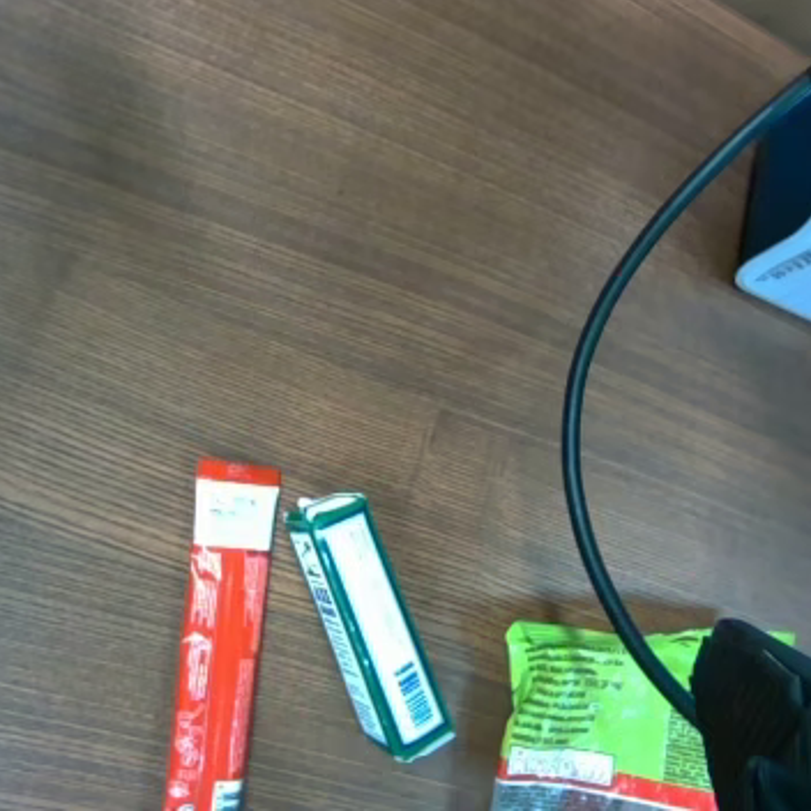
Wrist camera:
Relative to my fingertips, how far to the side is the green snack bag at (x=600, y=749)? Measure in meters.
0.112 right

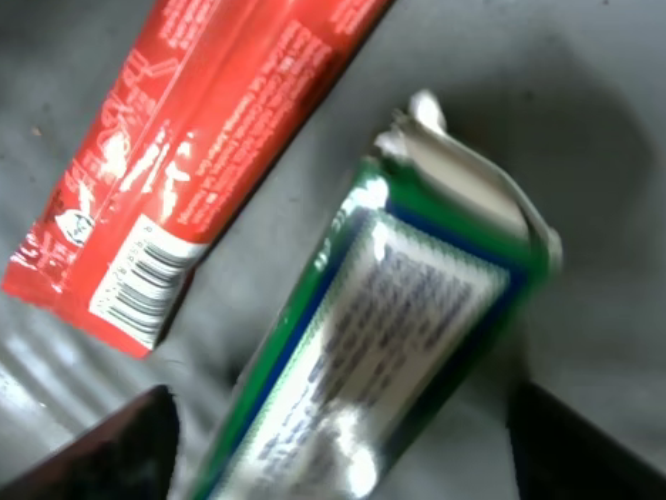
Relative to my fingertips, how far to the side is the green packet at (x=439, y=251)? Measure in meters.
0.013 right

